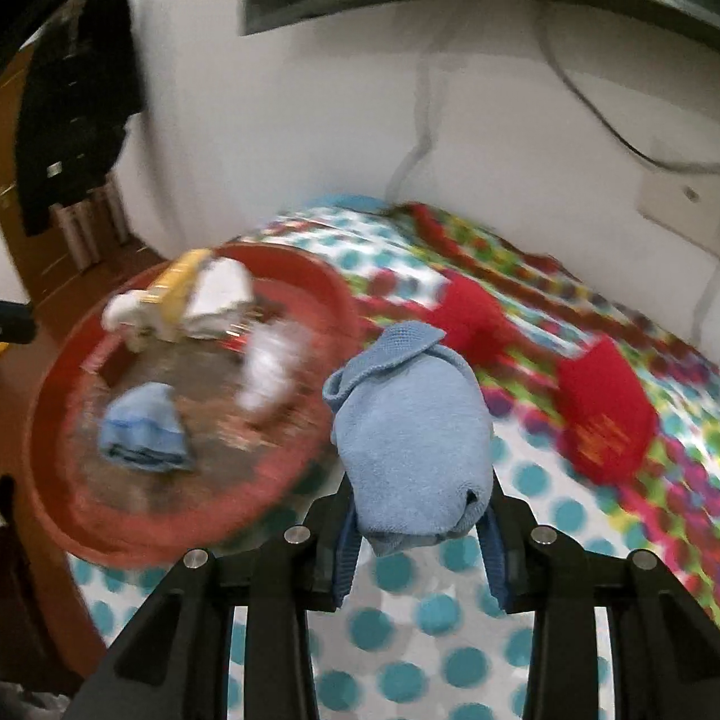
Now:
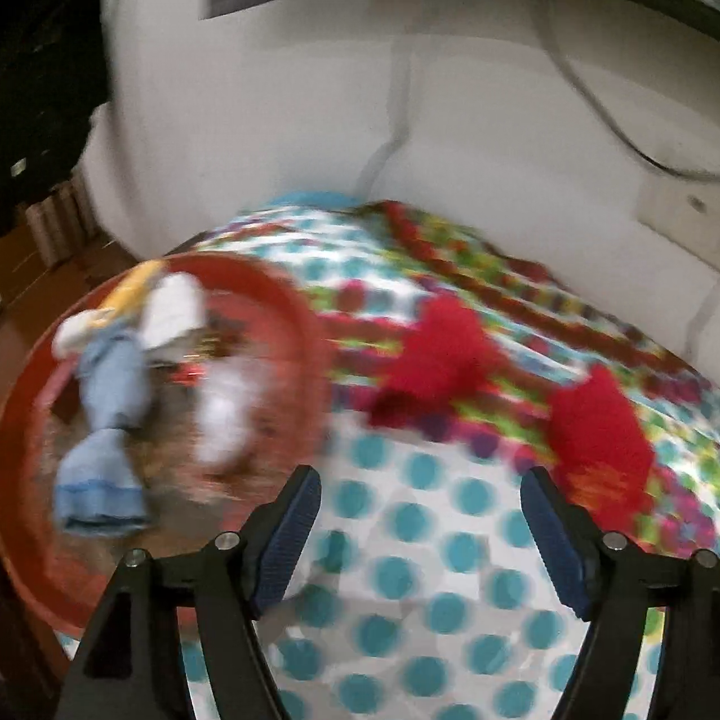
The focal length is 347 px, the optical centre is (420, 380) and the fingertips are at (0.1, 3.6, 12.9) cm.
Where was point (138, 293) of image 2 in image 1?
[188, 273]
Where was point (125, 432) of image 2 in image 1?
[172, 387]
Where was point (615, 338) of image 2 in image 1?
[623, 323]
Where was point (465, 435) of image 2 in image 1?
[482, 397]
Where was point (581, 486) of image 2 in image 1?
[588, 441]
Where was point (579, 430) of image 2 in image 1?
[585, 394]
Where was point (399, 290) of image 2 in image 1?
[426, 278]
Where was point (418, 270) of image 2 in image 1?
[443, 263]
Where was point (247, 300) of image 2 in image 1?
[287, 285]
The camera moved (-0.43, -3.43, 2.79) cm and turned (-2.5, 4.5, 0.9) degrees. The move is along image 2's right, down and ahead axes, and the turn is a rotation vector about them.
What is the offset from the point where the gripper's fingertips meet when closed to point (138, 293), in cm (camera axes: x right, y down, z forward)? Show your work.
Match in image 1: (188, 273)
Lens distortion: large, but it has little effect on this depth
Without the rotation = (188, 273) rotated by (2.5, -4.5, -0.9) degrees = (140, 253)
Shift in y = 253 - 293 = -40 px
Pixels from centre = 253 - 380 = -127 px
Depth = (focal length × move down - pixels from centre × move ahead) / shift = (347 × (-3.43) - (-127) × 2.79) / (-40) = (-1190.21 - (-354.33)) / (-40) = -835.88 / (-40) = 20.9 cm
Right of the camera ≈ -23.3 cm
Down from the camera ≈ -7.2 cm
From the fingertips = (right, down, depth) - fingertips = (-23.3, -7.2, 20.9) - (0.1, 3.6, 12.9) = (-23.4, -10.8, 8.0) cm
If I closed now, would that point be between the fingertips? no
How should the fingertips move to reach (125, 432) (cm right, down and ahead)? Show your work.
Match in image 1: (172, 387)
Lens distortion: too large to triangulate
Estimated depth ≈ 16.7 cm
Right of the camera ≈ -19.7 cm
Down from the camera ≈ 3.5 cm
From the fingertips = (right, down, depth) - fingertips = (-19.7, 3.5, 16.7) - (0.1, 3.6, 12.9) = (-19.8, -0.1, 3.8) cm
If I closed now, would that point be between the fingertips? no
